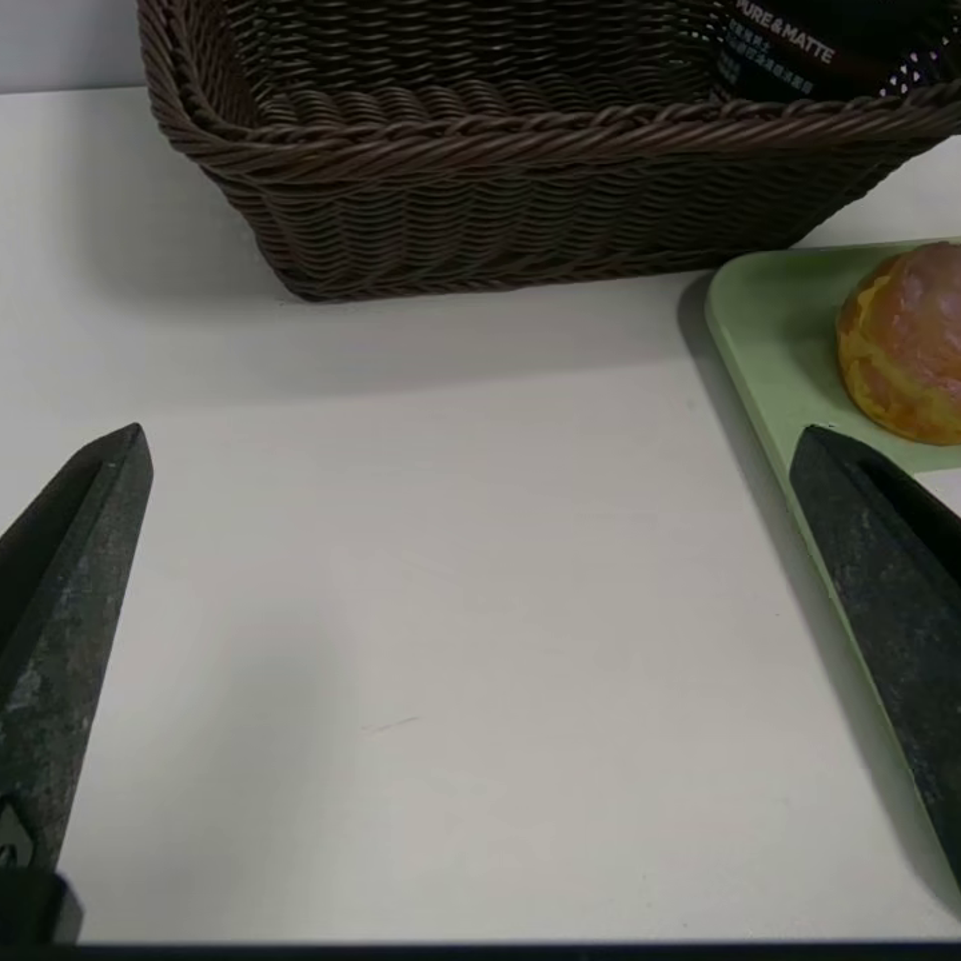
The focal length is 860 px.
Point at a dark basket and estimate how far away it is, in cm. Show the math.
Pixel: (561, 175)
Opposite edges: (176, 150), (928, 150)
Size in the image = 928 - 176 = 752 px
Actual size: about 25.0 cm
Depth = focal length * actual size / size in the image = 860 * 25.0 / 752 = 28.6 cm
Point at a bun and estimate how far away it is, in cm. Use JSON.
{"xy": [956, 335], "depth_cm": 28.9}
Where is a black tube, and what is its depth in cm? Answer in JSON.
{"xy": [782, 55], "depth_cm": 30.8}
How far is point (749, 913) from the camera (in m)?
0.233
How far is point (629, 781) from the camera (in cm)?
25.2
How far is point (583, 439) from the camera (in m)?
0.318
